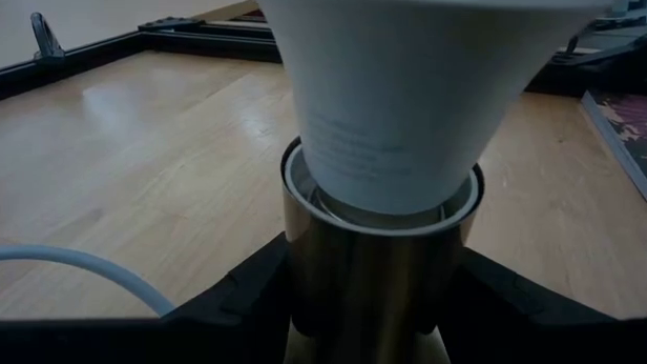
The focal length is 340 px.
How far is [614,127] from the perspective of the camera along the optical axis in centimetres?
22.2

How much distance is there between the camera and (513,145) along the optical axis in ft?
0.733

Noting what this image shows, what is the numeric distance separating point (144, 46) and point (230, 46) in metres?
0.120

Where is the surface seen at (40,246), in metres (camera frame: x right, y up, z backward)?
(-0.132, -0.030, -0.159)

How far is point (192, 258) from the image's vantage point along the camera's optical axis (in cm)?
15.9

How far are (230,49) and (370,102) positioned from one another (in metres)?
0.363

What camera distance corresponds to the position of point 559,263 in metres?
0.145

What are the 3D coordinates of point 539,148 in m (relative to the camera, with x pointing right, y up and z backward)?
(0.142, 0.022, -0.219)

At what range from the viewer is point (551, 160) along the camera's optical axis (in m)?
0.209

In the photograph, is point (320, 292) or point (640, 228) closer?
point (320, 292)

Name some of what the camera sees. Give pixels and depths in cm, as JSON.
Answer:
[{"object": "brass socket", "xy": [369, 279], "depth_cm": 6.8}]

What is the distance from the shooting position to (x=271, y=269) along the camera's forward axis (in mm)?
77

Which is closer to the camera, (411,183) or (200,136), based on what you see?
(411,183)

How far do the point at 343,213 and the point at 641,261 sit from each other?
6.19 inches

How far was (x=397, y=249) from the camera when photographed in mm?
63

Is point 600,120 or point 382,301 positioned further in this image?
point 600,120

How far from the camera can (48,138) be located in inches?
9.66

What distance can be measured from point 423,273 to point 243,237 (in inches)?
4.56
